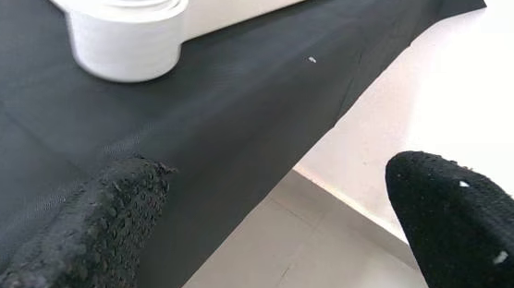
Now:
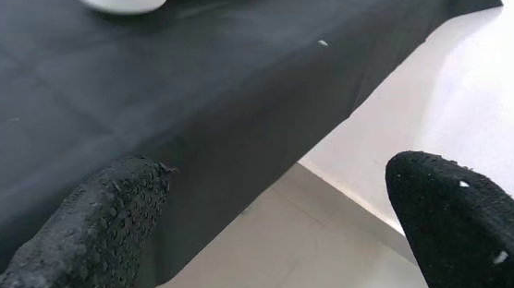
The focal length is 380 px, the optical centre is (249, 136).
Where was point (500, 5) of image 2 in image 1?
[484, 6]
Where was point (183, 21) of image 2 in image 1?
hidden
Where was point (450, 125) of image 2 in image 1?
[437, 125]
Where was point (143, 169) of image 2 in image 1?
on the gripper
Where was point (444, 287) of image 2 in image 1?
on the gripper
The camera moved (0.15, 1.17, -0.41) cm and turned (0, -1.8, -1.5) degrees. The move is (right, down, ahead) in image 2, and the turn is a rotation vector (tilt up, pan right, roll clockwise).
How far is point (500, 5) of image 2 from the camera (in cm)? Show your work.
Same point in image 1: (484, 6)
Lens distortion: small
With the camera's turn undone = (484, 6) rotated by (0, 1.8, 1.5) degrees = (504, 10)
Disparity in y = 10 − 5 = 5 px, too small to triangulate
Depth by eye ≈ 61.0 cm
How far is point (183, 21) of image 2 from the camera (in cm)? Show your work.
Same point in image 1: hidden, so can't triangulate
Depth by eye ≈ 22.5 cm
